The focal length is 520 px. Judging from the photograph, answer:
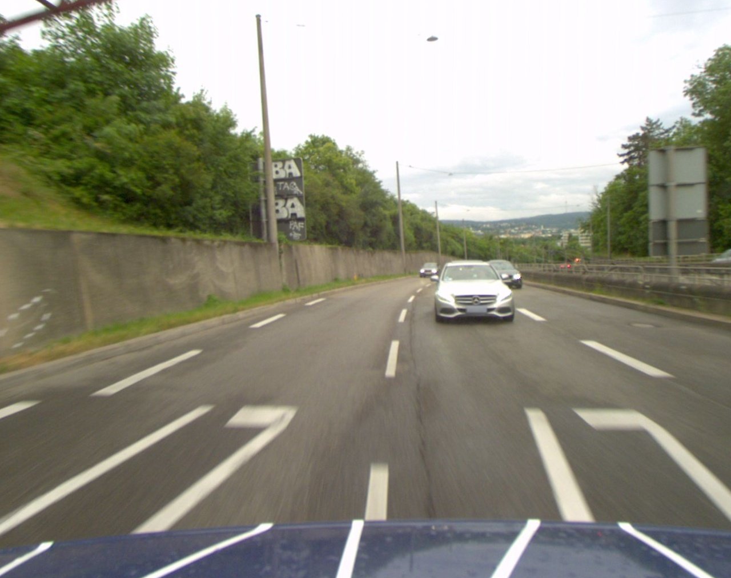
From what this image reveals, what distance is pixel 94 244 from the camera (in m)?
10.5

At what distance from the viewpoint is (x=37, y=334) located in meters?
8.85

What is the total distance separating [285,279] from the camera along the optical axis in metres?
22.3

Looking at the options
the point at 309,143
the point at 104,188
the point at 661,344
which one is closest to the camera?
the point at 661,344

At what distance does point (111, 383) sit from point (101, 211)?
10233 millimetres

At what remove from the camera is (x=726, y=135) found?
53.1 m

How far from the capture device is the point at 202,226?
1802 centimetres

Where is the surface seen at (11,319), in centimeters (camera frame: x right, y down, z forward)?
(-573, 48, 836)

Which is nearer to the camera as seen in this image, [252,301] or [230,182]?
[252,301]

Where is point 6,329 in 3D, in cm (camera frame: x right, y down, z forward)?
(-574, 64, 826)

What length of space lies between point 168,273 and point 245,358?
5.53 meters

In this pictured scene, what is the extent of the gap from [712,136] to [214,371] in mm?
59869

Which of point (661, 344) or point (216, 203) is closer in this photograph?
point (661, 344)

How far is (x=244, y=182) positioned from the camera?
20.2 meters

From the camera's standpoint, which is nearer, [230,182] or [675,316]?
[675,316]

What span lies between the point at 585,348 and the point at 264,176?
14649mm

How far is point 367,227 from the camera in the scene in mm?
47368

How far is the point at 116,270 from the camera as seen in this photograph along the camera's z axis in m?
11.1

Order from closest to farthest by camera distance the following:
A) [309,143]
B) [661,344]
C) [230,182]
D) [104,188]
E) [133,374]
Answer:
1. [133,374]
2. [661,344]
3. [104,188]
4. [230,182]
5. [309,143]

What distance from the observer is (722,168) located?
155 ft

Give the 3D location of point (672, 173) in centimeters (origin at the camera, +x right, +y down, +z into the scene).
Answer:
(835, -315, 1415)

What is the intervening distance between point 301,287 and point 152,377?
16.0 m

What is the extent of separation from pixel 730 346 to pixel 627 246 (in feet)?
231
